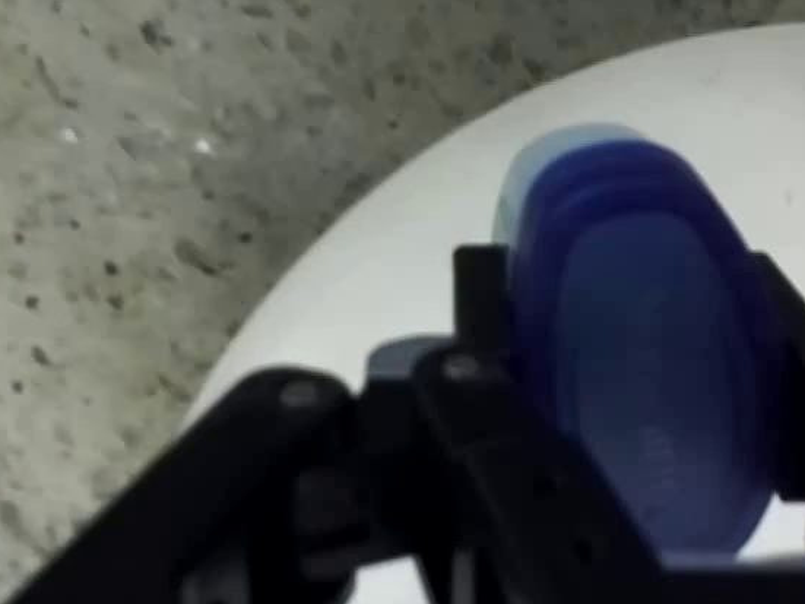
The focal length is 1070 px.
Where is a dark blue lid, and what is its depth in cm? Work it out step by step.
Pixel: (647, 354)
Edges: (512, 350), (774, 343)
Size in pixels = √((774 - 512)² + (350 - 343)²) = 262 px
Physical size ≈ 3.5 cm
Depth = focal length × physical size / size in pixels = 1070 × 3.5 / 262 = 14.3 cm
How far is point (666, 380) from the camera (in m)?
0.14
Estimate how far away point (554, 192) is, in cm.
14.7
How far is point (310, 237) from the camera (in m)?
0.20
